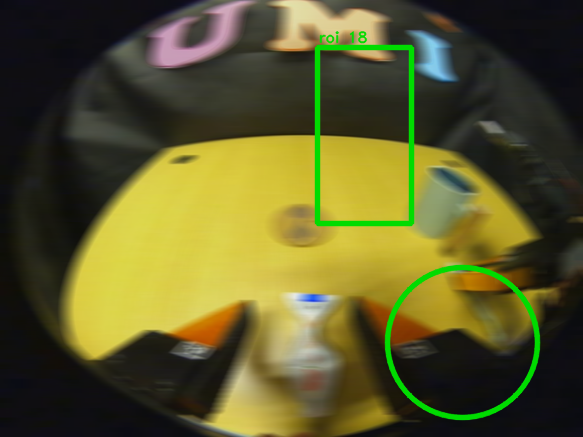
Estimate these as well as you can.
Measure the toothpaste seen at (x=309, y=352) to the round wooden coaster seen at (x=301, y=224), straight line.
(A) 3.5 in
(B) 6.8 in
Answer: B
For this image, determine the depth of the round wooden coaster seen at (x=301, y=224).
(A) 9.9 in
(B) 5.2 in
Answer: A
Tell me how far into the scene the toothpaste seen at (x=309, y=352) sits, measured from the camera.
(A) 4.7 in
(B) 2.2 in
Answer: A
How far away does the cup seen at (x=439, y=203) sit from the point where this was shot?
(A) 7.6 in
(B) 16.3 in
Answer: A
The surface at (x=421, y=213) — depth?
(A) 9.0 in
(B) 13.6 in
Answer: A
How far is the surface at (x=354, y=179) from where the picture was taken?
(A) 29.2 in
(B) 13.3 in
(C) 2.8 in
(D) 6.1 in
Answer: B
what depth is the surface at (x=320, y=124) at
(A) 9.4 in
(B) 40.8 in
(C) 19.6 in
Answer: C
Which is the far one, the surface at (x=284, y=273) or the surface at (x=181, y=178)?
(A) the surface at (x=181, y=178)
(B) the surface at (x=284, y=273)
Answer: A
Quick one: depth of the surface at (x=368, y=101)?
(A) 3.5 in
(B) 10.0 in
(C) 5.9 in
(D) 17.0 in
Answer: D
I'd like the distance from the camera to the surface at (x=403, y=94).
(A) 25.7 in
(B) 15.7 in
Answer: B
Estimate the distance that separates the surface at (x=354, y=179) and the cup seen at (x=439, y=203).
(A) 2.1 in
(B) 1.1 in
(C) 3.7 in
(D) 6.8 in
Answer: D
